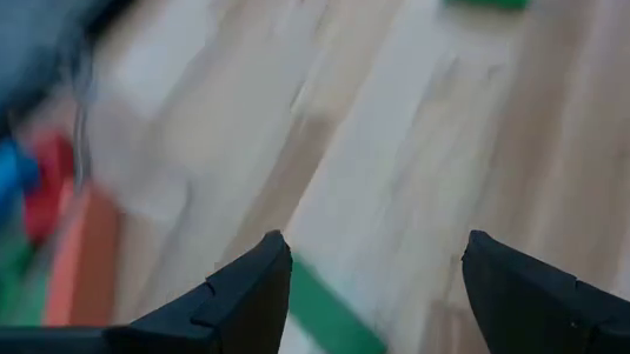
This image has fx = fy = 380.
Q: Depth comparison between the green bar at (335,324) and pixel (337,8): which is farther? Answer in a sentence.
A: Of the green bar at (335,324) and pixel (337,8), the more remote from the camera is pixel (337,8).
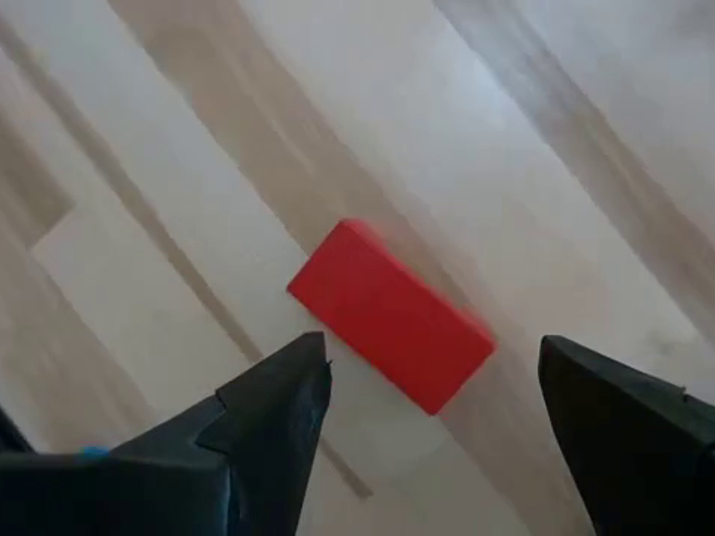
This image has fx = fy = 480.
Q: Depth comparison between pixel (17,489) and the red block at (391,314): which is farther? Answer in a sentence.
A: Of pixel (17,489) and the red block at (391,314), the more remote from the camera is the red block at (391,314).
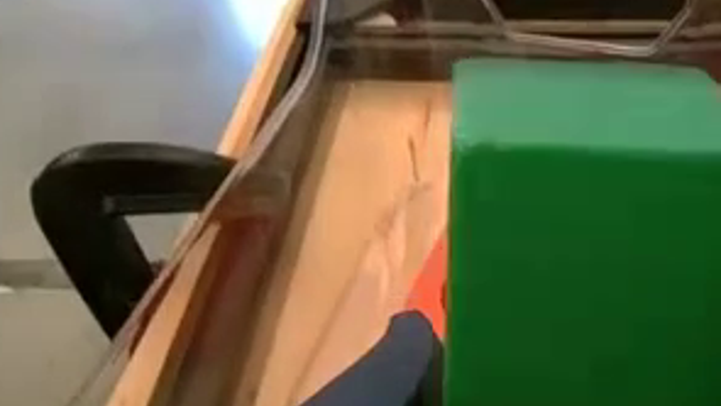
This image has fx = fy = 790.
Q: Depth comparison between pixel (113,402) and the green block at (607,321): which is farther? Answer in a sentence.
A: Of pixel (113,402) and the green block at (607,321), the more remote from the camera is pixel (113,402).
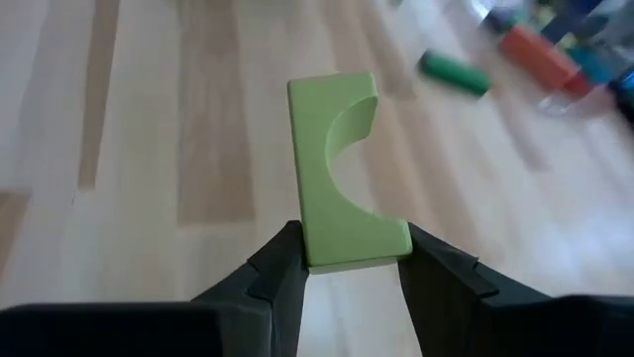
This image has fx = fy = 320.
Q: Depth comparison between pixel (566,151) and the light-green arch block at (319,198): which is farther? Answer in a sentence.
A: Of pixel (566,151) and the light-green arch block at (319,198), the more remote from the camera is pixel (566,151).
